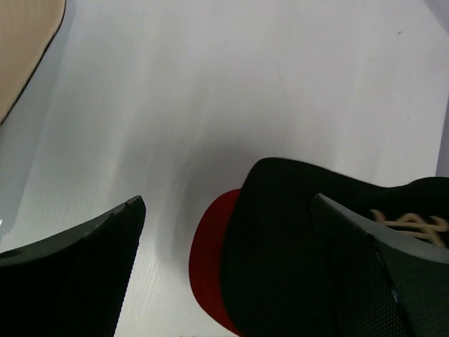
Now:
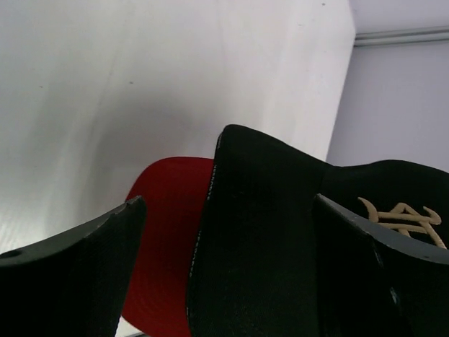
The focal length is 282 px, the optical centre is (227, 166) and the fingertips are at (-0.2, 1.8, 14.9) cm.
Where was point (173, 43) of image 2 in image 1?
[239, 102]
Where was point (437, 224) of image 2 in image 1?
[444, 231]
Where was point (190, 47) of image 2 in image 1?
[254, 101]
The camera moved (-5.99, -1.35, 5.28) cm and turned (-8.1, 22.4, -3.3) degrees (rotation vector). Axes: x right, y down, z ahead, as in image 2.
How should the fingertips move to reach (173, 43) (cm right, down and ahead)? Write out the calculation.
Same point in image 1: (239, 102)
Lens distortion: small
With the camera's turn undone = (239, 102) rotated by (8.1, -22.4, 3.3) degrees = (128, 50)
Shift in x = 128 - 173 = -45 px
Pixels from centre = 128 - 227 = -99 px
Depth = (focal length * move right - pixels from centre * move ahead) / shift = (282 * (-5.99) - (-99) * 5.28) / (-45) = (-1689.18 - (-522.72)) / (-45) = -1166.46 / (-45) = 25.9 cm
Right of the camera = (x - centre x) * depth / focal length = (173 - 227) * 25.9 / 282 = -5.0 cm
Down from the camera = (y - centre y) * depth / focal length = (43 - 166) * 25.9 / 282 = -11.3 cm
From the fingertips = (right, down, depth) - fingertips = (-5.0, -11.3, 25.9) - (-0.2, 1.8, 14.9) = (-4.8, -13.1, 11.0) cm
Would the fingertips close on that exact spot? no
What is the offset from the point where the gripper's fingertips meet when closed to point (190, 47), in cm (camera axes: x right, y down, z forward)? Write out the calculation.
Same point in image 1: (254, 101)
Lens distortion: small
With the camera's turn undone = (254, 101) rotated by (8.1, -22.4, 3.3) degrees = (145, 52)
Shift in x = 145 - 190 = -45 px
Pixels from centre = 145 - 227 = -82 px
Depth = (focal length * move right - pixels from centre * move ahead) / shift = (282 * (-5.99) - (-82) * 5.28) / (-45) = (-1689.18 - (-432.96)) / (-45) = -1256.22 / (-45) = 27.9 cm
Right of the camera = (x - centre x) * depth / focal length = (190 - 227) * 27.9 / 282 = -3.7 cm
Down from the camera = (y - centre y) * depth / focal length = (47 - 166) * 27.9 / 282 = -11.8 cm
From the fingertips = (right, down, depth) - fingertips = (-3.7, -11.8, 27.9) - (-0.2, 1.8, 14.9) = (-3.5, -13.6, 13.0) cm
Would the fingertips close on that exact spot? no
